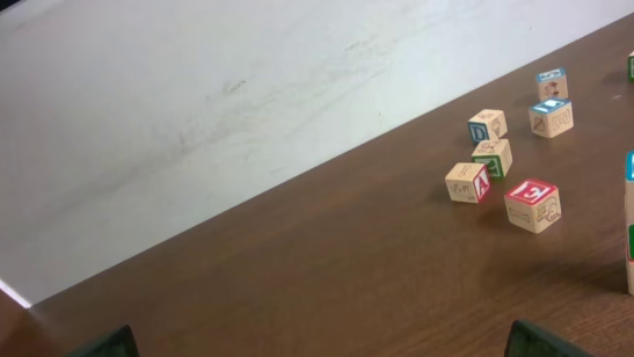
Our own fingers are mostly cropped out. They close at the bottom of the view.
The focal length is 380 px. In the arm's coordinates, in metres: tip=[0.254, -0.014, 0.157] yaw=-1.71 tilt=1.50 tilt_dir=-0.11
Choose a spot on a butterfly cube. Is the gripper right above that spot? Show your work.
Butterfly cube: at (533, 197)
Spot straight below the gripper: below the picture
Offset right in the picture: about 0.129 m
Offset up in the picture: about 0.206 m
Picture right, in the arm's axes = (cos(yaw), sin(yaw)) = (cos(-1.71), sin(-1.71)) = (-0.139, -0.990)
Picture up, in the arm's axes = (-sin(yaw), cos(yaw)) = (0.990, -0.139)
Move = offset right * picture right + offset up * picture up = 0.129 * (-0.139, -0.990) + 0.206 * (0.990, -0.139) = (0.186, -0.156) m
Target = tip + move = (0.254, -0.014) + (0.186, -0.156) = (0.440, -0.170) m
Distance to move = sqrt(0.186^2 + (-0.156)^2) = 0.243 m
Lined up (within 0.02 m)? 0.243 >= 0.02, so no
